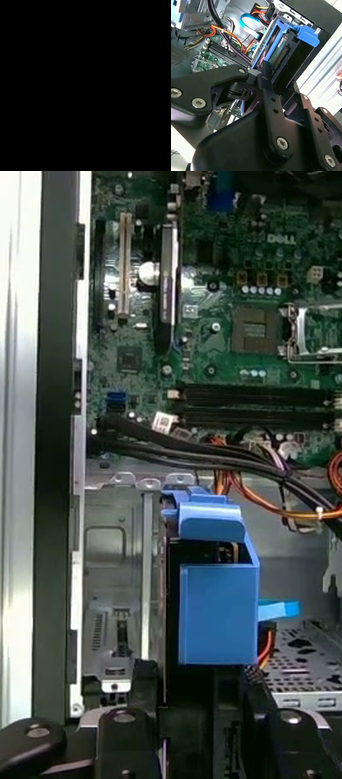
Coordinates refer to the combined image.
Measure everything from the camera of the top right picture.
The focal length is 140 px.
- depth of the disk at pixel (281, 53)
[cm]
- 13.5 centimeters
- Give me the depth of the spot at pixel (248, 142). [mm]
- 65 millimeters
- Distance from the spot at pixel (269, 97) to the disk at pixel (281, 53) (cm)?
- 6.0 centimeters
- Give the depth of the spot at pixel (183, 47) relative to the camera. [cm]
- 44.2 centimeters
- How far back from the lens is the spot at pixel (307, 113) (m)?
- 0.097 meters
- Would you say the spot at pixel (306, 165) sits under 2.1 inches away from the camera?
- no
